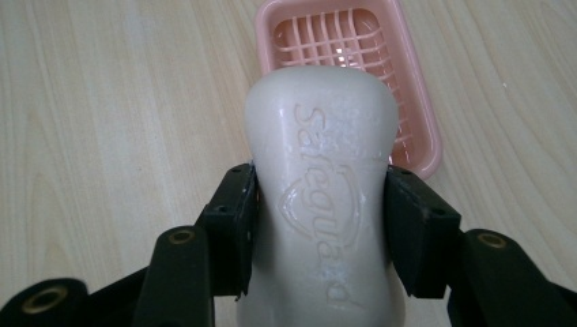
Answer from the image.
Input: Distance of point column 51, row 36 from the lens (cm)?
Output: 20.2 cm
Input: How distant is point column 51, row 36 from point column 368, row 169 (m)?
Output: 0.240 m
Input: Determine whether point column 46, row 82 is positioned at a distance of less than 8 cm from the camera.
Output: No
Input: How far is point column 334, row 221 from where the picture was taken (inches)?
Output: 2.8 in
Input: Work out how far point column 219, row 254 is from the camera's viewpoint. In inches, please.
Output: 2.7 in
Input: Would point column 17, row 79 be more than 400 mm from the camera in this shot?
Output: No
